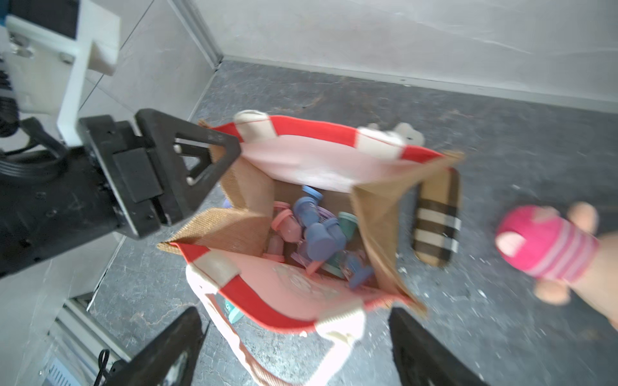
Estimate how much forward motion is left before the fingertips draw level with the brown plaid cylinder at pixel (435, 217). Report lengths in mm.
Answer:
231
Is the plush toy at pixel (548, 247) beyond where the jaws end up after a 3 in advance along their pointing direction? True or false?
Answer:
True
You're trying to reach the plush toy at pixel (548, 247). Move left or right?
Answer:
right
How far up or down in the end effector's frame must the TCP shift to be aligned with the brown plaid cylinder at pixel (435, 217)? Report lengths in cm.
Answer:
down: 9.8
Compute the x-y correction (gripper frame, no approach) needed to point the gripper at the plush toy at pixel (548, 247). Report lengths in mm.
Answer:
right: 316 / down: 92
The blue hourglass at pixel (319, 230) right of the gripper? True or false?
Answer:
True
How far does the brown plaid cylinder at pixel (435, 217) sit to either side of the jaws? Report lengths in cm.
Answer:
right: 21.4
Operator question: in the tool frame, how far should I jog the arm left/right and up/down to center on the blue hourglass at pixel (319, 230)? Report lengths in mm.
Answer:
right: 28 / down: 101
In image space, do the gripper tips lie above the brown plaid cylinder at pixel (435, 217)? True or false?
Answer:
False
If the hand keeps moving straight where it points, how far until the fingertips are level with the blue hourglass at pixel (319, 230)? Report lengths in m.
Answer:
0.202
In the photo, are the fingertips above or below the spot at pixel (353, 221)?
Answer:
Below
